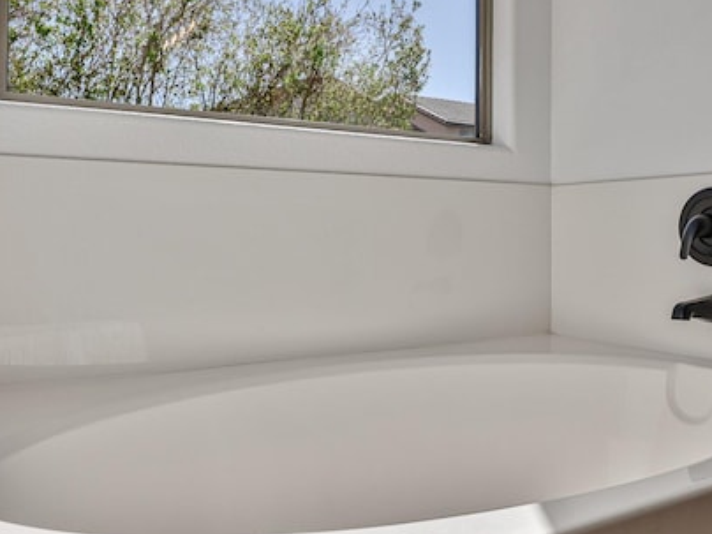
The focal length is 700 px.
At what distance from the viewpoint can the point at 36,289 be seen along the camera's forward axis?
3.61ft

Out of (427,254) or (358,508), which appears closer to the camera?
(358,508)

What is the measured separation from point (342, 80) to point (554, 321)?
28.5 inches

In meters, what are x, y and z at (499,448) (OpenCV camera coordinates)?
(0.26, 0.33, 1.25)

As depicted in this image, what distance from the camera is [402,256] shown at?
1.39m

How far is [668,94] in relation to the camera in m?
1.29

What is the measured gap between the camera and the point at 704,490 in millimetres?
556

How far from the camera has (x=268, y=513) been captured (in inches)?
43.6

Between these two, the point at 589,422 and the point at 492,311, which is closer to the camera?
the point at 589,422

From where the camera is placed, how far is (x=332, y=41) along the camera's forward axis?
4.71 feet

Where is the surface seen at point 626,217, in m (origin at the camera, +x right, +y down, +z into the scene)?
(0.56, -0.10, 1.39)

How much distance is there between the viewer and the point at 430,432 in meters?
1.23

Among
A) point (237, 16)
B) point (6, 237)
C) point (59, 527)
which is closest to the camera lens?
point (59, 527)

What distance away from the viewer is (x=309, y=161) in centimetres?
128

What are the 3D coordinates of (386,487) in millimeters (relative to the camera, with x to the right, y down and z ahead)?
(55, 372, 1201)

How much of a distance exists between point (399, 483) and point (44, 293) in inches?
25.4

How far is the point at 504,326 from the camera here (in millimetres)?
1533

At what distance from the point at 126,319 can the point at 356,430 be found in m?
0.41

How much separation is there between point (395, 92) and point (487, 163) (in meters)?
0.25

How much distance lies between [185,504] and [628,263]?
94cm

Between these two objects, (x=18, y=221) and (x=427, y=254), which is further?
(x=427, y=254)

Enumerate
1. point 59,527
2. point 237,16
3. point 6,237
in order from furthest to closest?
point 237,16 > point 6,237 > point 59,527

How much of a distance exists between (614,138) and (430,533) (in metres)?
1.13
